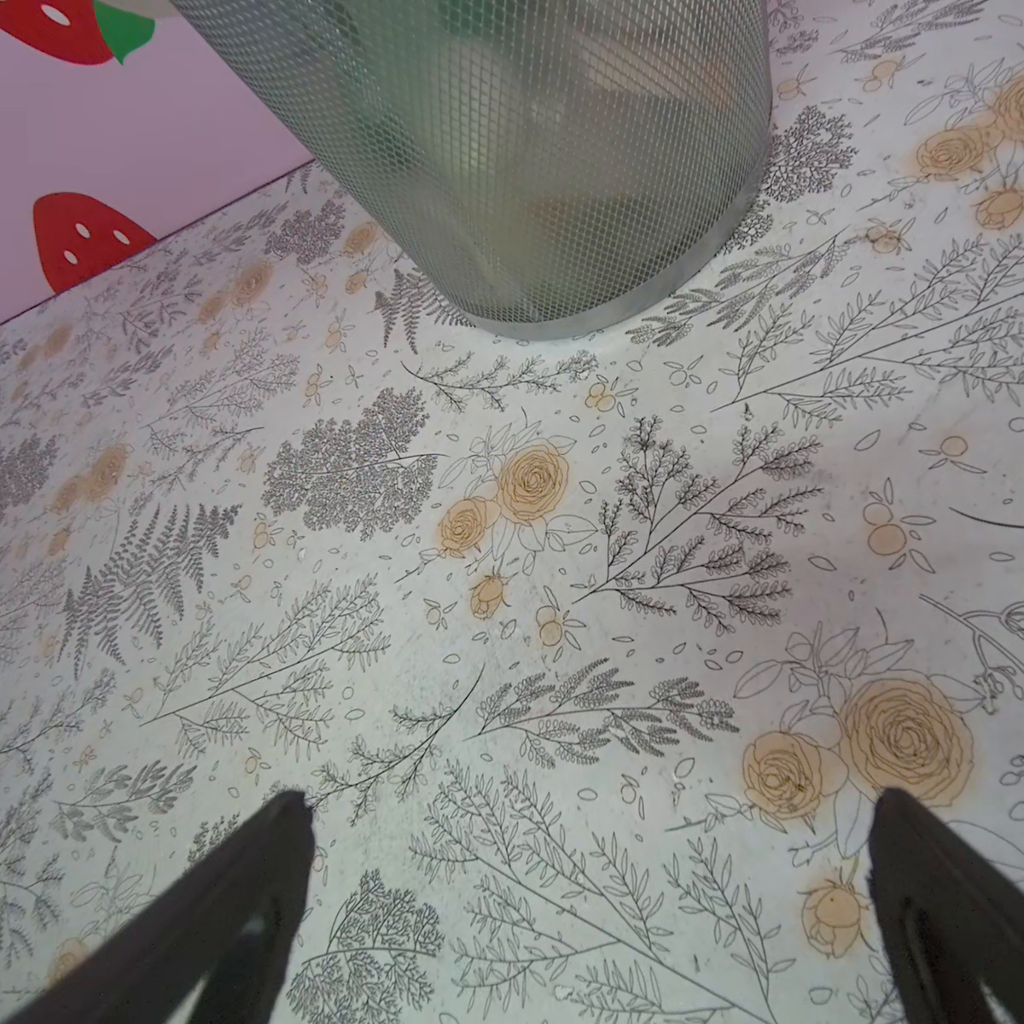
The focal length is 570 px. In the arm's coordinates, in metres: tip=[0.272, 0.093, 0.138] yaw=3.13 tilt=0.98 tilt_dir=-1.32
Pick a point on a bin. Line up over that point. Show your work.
Bin: at (544, 160)
Going straight down, the gripper lands at: (724, 821)
Gap right in the image ≈ -0.031 m
Gap up in the image ≈ 0.210 m
Image right, in the arm's axes = (cos(yaw), sin(yaw)) = (cos(3.13), sin(3.13)) = (-1.000, 0.012)
Image up, in the arm's axes = (-sin(yaw), cos(yaw)) = (-0.012, -1.000)
Move = gap right × image right + gap up × image up = -0.031 × (-1.000, 0.012) + 0.210 × (-0.012, -1.000) = (0.028, -0.210) m
Goal = tip + move = (0.272, 0.093) + (0.028, -0.210) = (0.300, -0.117) m
Distance to move = √(0.028² + (-0.210)²) = 0.212 m
Already lined up (within 0.02 m)? 0.212 ≥ 0.02, so no
